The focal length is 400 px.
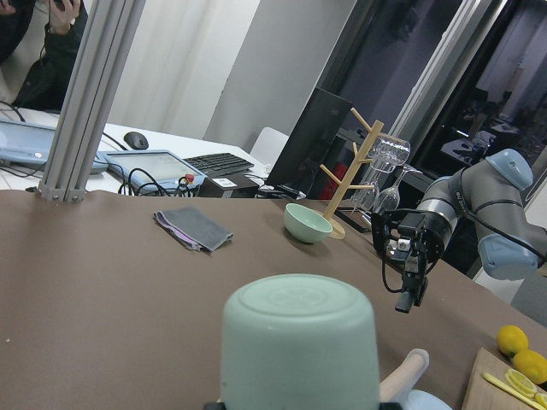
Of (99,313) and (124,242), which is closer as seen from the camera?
(99,313)

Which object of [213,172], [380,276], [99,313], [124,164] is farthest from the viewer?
[213,172]

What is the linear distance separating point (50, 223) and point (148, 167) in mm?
607

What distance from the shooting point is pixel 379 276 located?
102.9 centimetres

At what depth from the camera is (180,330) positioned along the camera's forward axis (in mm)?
529

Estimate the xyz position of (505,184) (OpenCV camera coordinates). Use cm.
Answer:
(40.0, -4.0, 68.6)

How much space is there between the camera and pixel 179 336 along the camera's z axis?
51.8cm

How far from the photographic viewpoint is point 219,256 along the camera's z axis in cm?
75.2

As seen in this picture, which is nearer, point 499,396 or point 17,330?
point 17,330

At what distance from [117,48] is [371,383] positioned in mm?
615

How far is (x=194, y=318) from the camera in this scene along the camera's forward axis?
1.849 ft

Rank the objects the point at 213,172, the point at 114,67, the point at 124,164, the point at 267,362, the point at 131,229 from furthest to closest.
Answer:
the point at 213,172 > the point at 124,164 > the point at 131,229 > the point at 114,67 > the point at 267,362

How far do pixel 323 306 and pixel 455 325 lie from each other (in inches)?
38.01

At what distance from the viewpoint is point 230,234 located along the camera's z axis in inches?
32.67

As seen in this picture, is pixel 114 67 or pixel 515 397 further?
pixel 515 397

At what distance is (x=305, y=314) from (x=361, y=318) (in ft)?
0.060

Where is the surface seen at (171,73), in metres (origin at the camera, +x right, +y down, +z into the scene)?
(-0.689, -0.903, 2.672)

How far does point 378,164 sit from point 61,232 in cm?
83.7

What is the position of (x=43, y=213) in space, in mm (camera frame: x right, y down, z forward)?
(-364, 9, 626)

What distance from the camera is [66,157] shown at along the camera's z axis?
64.2 centimetres

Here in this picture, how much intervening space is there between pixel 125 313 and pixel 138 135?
102.2cm

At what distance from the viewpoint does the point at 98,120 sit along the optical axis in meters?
0.642

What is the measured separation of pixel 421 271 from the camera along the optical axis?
24.80 inches
